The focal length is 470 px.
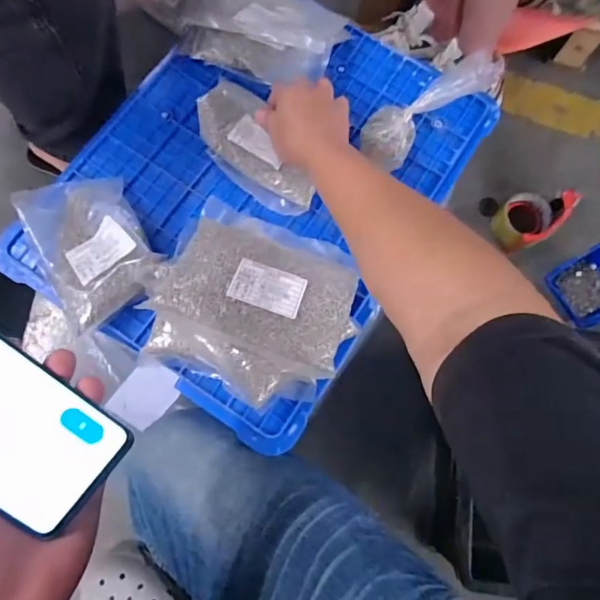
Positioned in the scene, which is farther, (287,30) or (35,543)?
(287,30)

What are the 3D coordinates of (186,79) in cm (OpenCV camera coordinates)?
(-14.5, -28.1, 59.2)

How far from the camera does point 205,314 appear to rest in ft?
1.46

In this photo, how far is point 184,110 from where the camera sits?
1.937 feet

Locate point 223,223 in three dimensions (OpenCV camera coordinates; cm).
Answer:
(-8.6, -8.5, 51.8)

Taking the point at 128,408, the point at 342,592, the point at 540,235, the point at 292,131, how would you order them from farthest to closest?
1. the point at 540,235
2. the point at 128,408
3. the point at 292,131
4. the point at 342,592

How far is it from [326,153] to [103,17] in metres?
0.31

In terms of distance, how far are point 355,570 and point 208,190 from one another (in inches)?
17.29

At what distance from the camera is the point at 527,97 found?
96.9cm

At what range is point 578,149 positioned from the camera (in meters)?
0.90

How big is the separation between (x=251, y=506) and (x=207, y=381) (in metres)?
0.13

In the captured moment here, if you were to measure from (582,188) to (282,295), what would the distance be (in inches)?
30.01

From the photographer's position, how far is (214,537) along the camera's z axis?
444mm

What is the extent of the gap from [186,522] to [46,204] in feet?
1.25

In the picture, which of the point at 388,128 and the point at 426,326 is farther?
the point at 388,128

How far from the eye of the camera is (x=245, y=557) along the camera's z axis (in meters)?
0.43

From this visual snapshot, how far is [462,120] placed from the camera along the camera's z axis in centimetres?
59.7

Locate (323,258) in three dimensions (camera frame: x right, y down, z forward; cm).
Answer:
(2.5, -4.6, 51.6)

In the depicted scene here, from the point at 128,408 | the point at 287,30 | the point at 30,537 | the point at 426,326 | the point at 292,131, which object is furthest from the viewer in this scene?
the point at 128,408

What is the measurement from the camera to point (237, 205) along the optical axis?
567 millimetres

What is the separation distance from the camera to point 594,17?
0.79 metres

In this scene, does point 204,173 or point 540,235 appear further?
point 540,235

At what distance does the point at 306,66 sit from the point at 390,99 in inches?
4.55
